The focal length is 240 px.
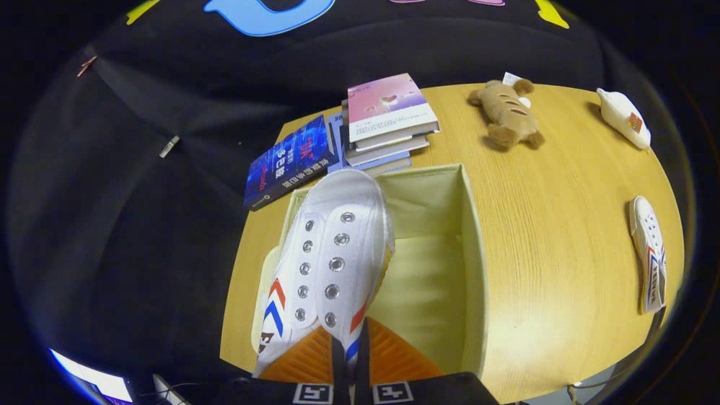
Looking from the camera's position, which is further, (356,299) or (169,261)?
(169,261)

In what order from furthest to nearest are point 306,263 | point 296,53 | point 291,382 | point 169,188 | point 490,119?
1. point 169,188
2. point 296,53
3. point 490,119
4. point 306,263
5. point 291,382

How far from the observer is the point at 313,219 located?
0.534 feet

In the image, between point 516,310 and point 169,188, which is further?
point 169,188

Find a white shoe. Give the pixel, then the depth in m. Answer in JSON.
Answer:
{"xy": [326, 260], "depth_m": 0.139}

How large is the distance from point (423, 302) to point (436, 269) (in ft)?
0.192

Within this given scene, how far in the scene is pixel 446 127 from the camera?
0.482 m

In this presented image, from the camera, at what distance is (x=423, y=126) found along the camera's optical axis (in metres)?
0.379

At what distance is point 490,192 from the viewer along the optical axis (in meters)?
0.361

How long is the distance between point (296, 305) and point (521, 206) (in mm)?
370

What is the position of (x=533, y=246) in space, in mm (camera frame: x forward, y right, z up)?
(284, 265, -68)

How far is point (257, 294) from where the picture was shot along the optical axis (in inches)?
16.71

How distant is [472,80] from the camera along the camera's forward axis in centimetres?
58.6

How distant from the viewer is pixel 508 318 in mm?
242

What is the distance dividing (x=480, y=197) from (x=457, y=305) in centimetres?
20.5

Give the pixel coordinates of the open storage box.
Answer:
[472, 260]

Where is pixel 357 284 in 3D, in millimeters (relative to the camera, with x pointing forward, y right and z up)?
(124, -1, -52)

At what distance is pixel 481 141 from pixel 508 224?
20.9cm

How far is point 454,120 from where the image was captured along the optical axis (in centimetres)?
48.5
